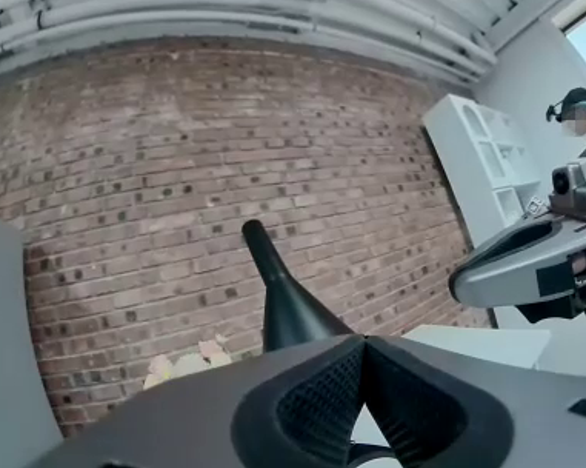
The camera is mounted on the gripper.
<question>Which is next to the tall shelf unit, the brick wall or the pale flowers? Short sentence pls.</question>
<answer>The brick wall is next to the tall shelf unit.</answer>
<question>How far apart are the spot at pixel (154, 131) and the spot at (279, 300) in real space, point to point?</question>
<answer>102.8 centimetres</answer>
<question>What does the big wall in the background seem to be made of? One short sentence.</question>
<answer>It seems to be made of brick.</answer>
<question>Which one is more in the foreground, the spot at (279, 300) or the spot at pixel (354, 54)?</question>
<answer>the spot at (279, 300)</answer>
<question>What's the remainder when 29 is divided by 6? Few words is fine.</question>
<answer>Remainder of 5</answer>
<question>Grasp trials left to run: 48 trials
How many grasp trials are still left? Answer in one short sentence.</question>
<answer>There are 48 trials left.</answer>
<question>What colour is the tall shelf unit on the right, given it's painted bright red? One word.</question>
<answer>White</answer>
